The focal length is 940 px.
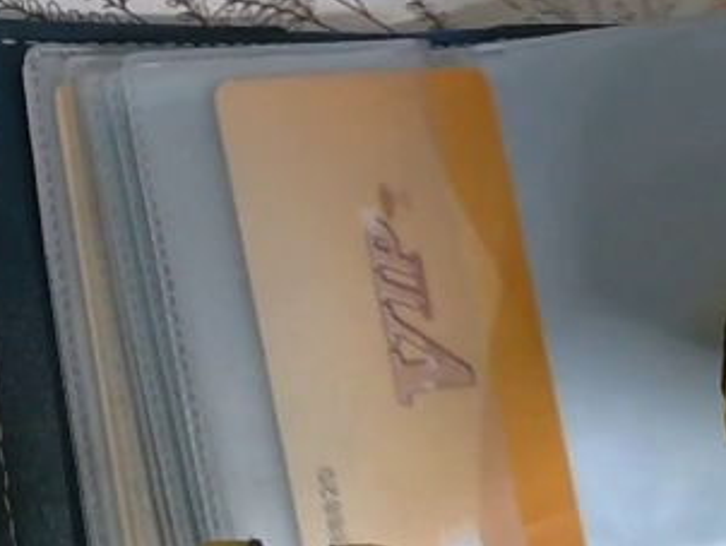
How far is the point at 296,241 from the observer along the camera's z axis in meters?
0.133

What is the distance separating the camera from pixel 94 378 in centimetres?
11.6

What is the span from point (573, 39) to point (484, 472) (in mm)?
80

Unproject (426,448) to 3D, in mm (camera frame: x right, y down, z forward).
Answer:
(9, 26, 142)

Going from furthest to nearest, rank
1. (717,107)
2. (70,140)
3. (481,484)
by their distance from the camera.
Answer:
(717,107) > (481,484) > (70,140)

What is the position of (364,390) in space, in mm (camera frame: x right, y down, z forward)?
(0, 17, 137)

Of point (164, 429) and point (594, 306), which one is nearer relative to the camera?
point (164, 429)

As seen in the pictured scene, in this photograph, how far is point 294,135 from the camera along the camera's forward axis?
13.4 cm

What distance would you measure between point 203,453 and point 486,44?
0.089 m

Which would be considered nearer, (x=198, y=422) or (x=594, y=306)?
(x=198, y=422)

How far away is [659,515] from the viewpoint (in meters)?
0.171

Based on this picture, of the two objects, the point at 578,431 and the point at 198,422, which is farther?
the point at 578,431

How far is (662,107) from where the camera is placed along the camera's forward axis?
0.581 feet

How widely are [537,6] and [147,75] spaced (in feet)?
0.325

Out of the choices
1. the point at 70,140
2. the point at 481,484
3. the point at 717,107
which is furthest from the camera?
the point at 717,107

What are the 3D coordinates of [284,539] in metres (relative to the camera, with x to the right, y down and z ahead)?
(-0.011, 0.036, 0.128)

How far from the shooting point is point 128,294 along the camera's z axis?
0.119 metres

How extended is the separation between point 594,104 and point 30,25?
0.100 meters

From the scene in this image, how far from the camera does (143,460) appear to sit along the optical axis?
11.9 cm

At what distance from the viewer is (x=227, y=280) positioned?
0.421ft

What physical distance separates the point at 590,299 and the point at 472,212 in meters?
0.029

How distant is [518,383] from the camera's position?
6.10 inches

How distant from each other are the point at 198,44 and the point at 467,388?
6.7 centimetres
